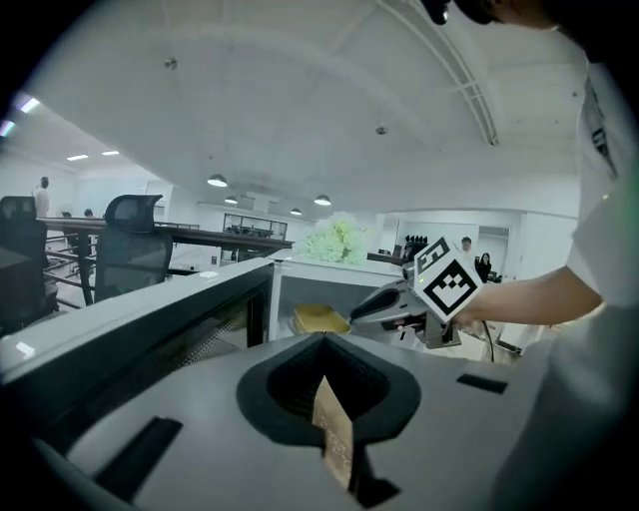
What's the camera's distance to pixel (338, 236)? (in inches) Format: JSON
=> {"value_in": 12.4}
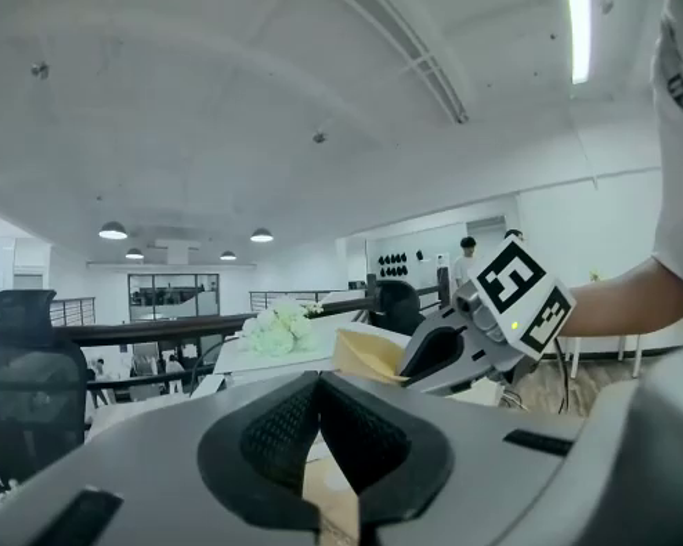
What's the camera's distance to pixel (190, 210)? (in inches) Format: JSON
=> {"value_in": 187.0}
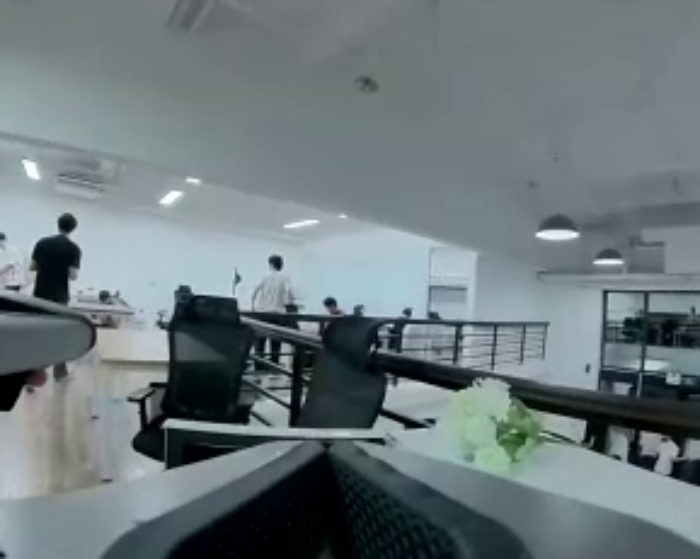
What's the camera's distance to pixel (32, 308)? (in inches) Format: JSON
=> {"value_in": 7.6}
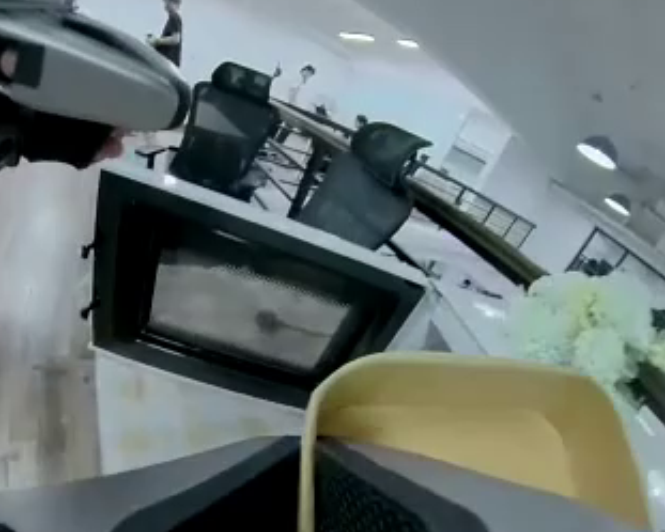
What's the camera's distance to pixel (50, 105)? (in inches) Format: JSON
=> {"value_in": 4.1}
